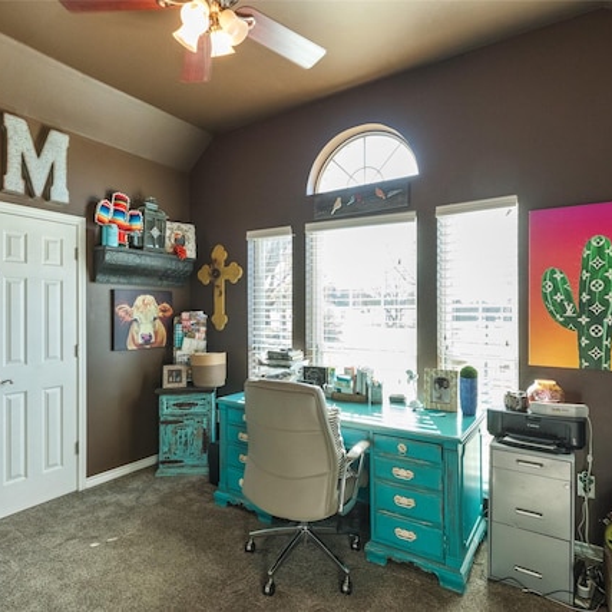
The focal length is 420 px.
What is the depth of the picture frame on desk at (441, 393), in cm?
264.6
